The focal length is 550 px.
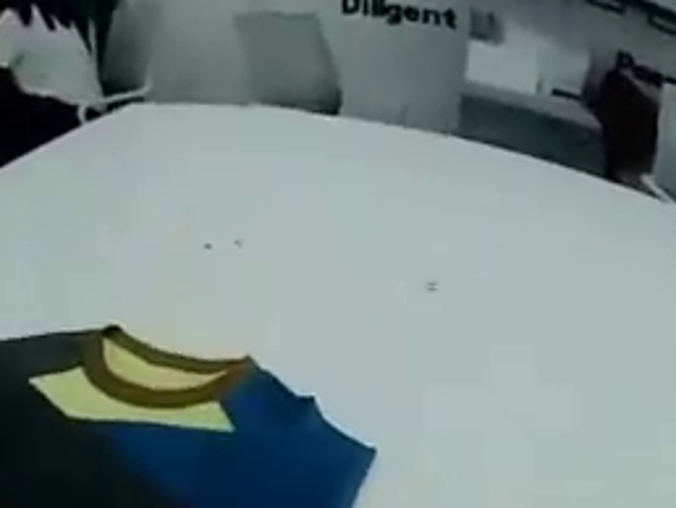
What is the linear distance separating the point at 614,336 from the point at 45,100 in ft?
6.37

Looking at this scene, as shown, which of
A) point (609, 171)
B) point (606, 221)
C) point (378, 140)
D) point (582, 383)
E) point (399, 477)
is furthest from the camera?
point (609, 171)

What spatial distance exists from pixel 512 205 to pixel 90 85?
5.792 feet

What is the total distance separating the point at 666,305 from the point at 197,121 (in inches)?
32.99

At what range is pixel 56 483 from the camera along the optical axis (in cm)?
28.5

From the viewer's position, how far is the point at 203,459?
317 millimetres

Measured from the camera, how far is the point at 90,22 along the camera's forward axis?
2.18 metres

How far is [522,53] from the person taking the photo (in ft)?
6.28

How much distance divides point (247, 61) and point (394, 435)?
1.81 metres

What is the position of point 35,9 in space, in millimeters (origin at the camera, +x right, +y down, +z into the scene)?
(-998, -976, 1665)

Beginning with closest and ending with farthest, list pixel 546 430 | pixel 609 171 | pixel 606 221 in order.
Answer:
pixel 546 430
pixel 606 221
pixel 609 171

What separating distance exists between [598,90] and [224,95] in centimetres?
148.1

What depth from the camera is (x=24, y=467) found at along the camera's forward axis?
0.29 meters

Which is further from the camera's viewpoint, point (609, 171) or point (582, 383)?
point (609, 171)

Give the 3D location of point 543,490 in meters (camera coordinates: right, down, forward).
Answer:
(0.145, 0.148, 0.331)

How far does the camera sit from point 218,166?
2.601 ft

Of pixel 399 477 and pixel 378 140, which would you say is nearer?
pixel 399 477

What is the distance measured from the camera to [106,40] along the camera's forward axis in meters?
2.14

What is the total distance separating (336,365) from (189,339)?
12.1 centimetres

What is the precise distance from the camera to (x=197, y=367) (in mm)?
397

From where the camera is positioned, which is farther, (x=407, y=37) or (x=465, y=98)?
(x=407, y=37)

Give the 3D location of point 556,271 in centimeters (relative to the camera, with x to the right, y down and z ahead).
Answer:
(25.4, 0.6, 61.2)

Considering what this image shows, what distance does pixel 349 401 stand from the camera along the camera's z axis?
386mm
